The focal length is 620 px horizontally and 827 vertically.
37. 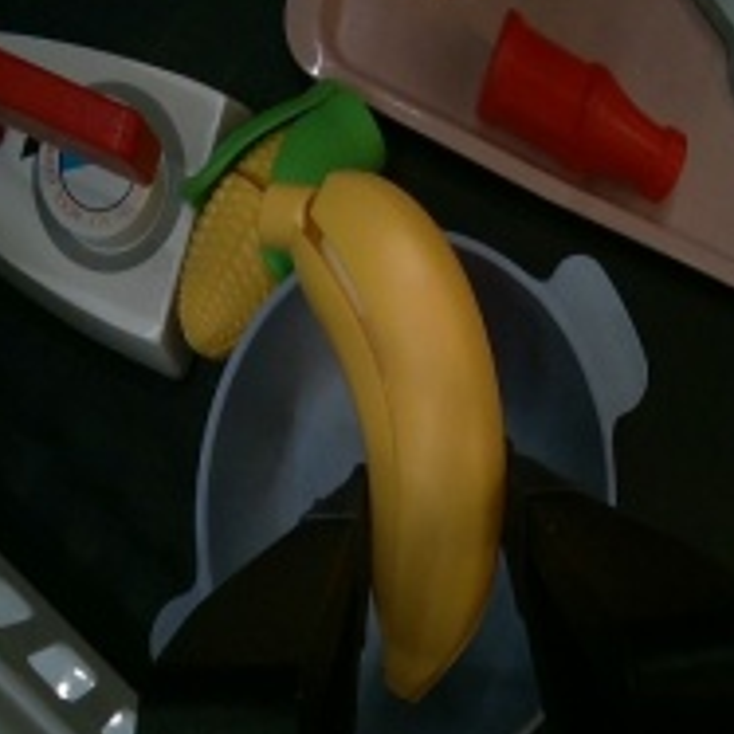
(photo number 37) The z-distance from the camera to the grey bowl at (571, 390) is 195 millimeters.
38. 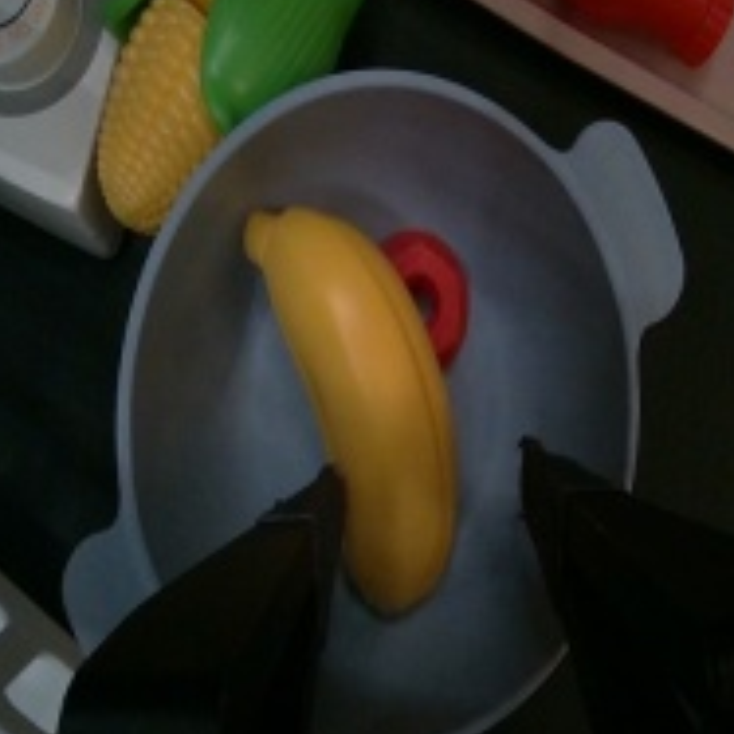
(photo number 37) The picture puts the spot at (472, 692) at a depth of 193 millimeters.
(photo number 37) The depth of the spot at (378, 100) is 238 millimeters.
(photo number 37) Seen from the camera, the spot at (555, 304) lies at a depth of 189 millimeters.
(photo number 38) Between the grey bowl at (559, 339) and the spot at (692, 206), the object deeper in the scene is the spot at (692, 206).
